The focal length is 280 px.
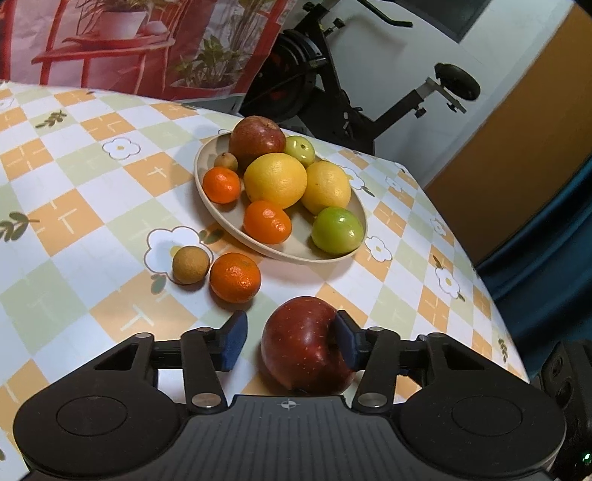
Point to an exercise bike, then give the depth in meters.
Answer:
[332, 112], 1.168 meters

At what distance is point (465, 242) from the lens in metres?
0.83

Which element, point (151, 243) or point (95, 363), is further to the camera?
point (151, 243)

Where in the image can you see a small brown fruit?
(190, 264)

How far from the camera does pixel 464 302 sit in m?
0.37

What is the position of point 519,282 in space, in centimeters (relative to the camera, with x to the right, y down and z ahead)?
(67.0, 11.8, 63.8)

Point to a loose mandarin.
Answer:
[235,277]

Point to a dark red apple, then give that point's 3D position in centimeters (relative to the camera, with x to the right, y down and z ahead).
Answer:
[303,346], at (0.4, 5.5, 13.9)

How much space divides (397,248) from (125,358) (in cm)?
35.0

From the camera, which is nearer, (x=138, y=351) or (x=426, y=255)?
(x=138, y=351)

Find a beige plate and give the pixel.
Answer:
[208, 199]

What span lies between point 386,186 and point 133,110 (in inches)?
16.78

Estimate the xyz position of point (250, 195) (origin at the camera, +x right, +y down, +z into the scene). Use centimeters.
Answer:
(-4.2, -4.2, 25.8)

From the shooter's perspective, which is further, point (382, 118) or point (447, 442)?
point (382, 118)

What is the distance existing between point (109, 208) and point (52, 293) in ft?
0.30

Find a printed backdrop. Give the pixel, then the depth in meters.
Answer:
(126, 41), 0.527 meters

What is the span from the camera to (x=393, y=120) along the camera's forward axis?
1047mm

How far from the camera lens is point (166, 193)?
0.24 meters

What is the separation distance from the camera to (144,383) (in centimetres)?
6.1

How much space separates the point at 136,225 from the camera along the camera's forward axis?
207mm

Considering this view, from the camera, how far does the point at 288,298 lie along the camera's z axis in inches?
9.26

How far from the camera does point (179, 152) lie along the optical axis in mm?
288

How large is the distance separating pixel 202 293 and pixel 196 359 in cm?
12.7
